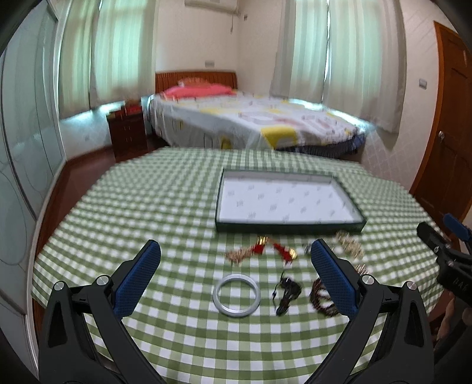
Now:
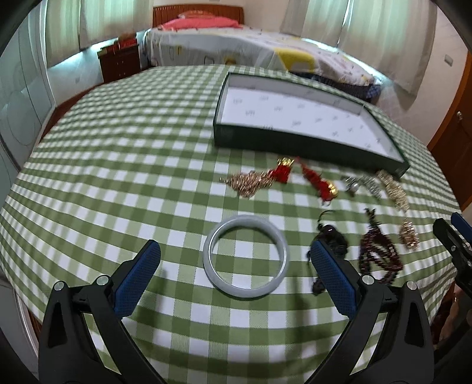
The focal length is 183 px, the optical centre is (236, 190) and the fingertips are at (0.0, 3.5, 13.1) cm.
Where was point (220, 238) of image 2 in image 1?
[222, 287]
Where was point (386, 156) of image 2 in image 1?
[342, 222]
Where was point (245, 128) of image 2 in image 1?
[235, 224]
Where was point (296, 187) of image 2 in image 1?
[268, 255]
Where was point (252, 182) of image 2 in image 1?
[240, 255]
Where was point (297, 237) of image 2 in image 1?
[267, 285]
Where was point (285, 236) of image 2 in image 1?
[259, 285]
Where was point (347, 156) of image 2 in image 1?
[310, 228]
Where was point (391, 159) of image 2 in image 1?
[348, 223]
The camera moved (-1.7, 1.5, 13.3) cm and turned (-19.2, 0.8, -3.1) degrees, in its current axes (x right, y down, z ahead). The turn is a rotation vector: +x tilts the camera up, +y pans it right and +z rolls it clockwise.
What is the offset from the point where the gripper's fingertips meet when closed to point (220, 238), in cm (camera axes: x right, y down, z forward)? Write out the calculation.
In image 1: (222, 287)
Lens distortion: too large to triangulate
Depth ≈ 15.0 cm
Right of the camera = (x - centre x) × depth / focal length = (220 - 236) × 15.0 / 183 = -1.3 cm
Down from the camera = (y - centre y) × depth / focal length = (238 - 190) × 15.0 / 183 = 3.9 cm
Offset = (right, down, depth) - fingertips = (-1.3, 3.9, 15.0) - (0.0, 3.5, 13.1) = (-1.3, 0.4, 1.9) cm
Between the fingers? no
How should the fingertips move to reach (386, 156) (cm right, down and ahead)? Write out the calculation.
In image 1: (342, 222)
Lens distortion: too large to triangulate
Depth ≈ 19.7 cm
Right of the camera ≈ 21.9 cm
Down from the camera ≈ -5.0 cm
Offset = (right, down, depth) - fingertips = (21.9, -5.0, 19.7) - (0.0, 3.5, 13.1) = (21.9, -8.5, 6.6) cm
Between the fingers? no
